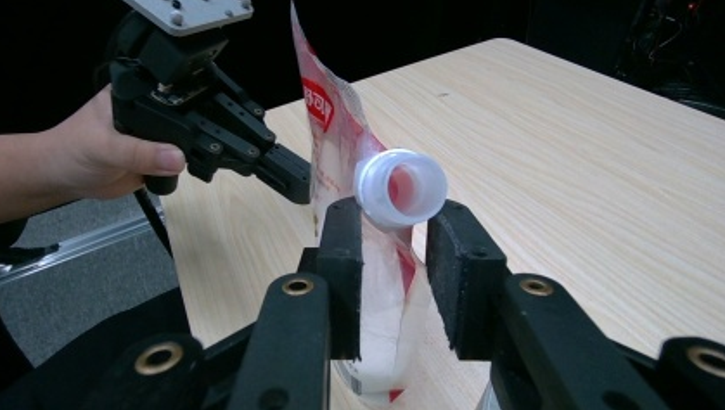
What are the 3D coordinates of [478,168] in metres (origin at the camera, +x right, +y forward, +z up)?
(0.123, 0.399, 0.039)

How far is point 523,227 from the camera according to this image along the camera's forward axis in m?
0.336

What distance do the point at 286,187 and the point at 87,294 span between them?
1119mm

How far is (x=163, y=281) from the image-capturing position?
3.513 feet

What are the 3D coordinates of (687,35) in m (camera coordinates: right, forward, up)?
(1.311, 1.510, 0.684)

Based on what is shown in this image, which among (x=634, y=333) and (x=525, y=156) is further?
(x=525, y=156)

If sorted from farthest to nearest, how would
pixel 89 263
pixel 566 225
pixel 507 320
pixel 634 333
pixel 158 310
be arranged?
pixel 89 263, pixel 158 310, pixel 566 225, pixel 634 333, pixel 507 320

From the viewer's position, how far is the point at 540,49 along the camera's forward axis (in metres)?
1.397

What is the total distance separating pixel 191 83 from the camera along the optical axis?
0.758ft

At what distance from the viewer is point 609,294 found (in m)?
0.283

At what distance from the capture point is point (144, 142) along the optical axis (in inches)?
8.75

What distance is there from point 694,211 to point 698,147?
0.362 feet

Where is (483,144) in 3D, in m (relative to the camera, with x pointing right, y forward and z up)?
(0.139, 0.431, 0.069)

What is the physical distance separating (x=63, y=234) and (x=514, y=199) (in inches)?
55.52

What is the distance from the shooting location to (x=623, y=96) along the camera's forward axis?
19.09 inches

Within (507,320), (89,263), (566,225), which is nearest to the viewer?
(507,320)

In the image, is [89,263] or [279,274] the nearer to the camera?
[279,274]

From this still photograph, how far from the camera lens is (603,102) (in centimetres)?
47.7

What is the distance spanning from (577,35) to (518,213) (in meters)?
1.318

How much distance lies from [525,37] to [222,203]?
1.410m

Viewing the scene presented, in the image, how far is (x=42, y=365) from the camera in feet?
1.161

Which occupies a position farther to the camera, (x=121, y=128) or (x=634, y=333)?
(x=634, y=333)

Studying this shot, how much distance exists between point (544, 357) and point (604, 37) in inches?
63.92
